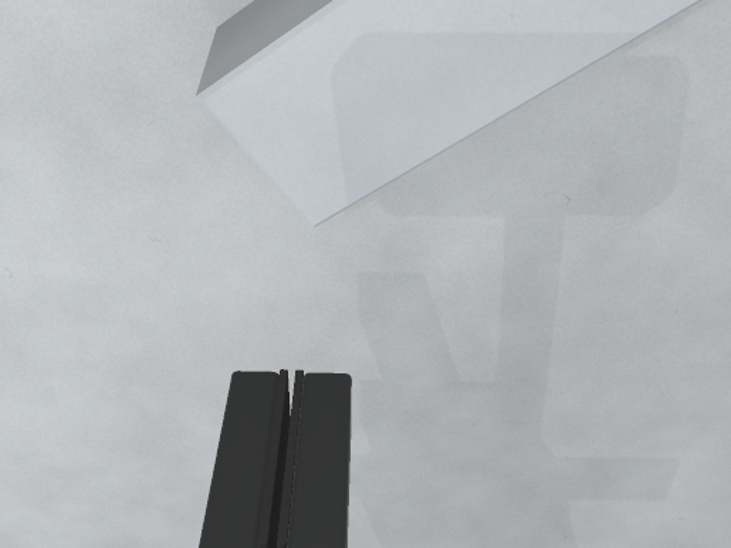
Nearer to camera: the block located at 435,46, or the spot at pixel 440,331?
The block located at 435,46

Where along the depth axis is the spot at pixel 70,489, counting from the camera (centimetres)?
Roughly 29 centimetres

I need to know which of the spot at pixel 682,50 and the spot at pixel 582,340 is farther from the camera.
The spot at pixel 582,340

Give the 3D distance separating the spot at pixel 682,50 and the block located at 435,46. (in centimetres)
Roughly 7 centimetres

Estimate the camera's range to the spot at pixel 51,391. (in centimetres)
Roughly 26 centimetres

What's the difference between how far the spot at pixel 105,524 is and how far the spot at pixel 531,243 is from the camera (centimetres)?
Roughly 8 centimetres

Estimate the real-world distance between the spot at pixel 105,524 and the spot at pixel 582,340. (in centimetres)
Roughly 18 centimetres

